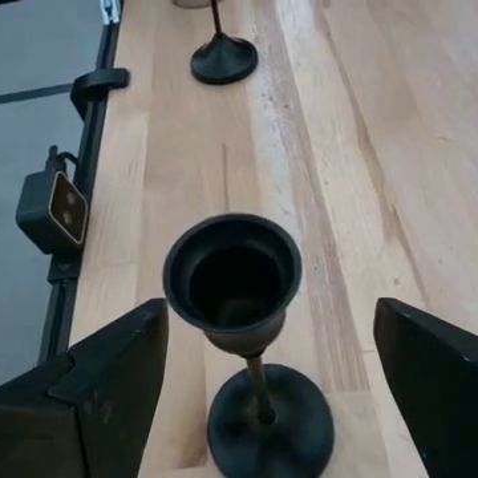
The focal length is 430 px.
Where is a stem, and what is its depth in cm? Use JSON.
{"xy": [225, 56], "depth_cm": 42.2}
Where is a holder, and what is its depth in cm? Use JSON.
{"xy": [237, 331], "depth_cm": 9.7}
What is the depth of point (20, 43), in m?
2.437
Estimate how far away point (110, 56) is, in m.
0.482
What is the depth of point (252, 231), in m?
0.110
